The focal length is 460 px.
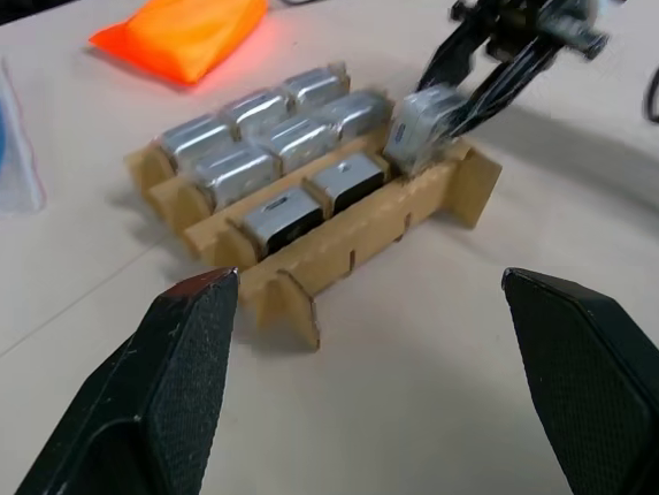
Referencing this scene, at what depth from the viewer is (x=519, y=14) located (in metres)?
0.26

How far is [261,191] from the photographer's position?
0.819ft

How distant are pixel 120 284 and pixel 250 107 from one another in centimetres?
13.7

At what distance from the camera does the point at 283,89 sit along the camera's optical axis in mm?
312

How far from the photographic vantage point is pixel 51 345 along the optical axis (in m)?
0.23

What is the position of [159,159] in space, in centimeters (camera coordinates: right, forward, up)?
(-10.2, 27.1, 5.3)

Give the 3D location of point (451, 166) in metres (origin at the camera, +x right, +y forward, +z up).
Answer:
(0.074, 0.276, 0.050)

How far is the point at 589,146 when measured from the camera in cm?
34.7

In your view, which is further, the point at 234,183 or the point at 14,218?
the point at 14,218

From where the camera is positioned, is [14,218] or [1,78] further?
[1,78]

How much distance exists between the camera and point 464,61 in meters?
0.29

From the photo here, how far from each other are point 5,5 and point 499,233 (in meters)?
1.06

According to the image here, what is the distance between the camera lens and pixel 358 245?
252 millimetres

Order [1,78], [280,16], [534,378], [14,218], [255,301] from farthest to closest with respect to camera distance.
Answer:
[280,16]
[1,78]
[14,218]
[255,301]
[534,378]

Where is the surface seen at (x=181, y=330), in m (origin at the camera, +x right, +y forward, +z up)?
(-0.023, 0.069, -0.013)

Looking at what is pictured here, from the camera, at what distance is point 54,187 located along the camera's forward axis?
0.31 m

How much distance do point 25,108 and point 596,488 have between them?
448mm

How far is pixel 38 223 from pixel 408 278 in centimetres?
23.6

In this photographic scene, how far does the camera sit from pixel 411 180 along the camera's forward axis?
0.875 ft

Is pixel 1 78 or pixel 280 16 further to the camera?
pixel 280 16

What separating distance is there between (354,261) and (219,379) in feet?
0.58

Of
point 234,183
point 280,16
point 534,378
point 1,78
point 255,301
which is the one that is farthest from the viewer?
point 280,16

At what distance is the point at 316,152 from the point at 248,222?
74 mm
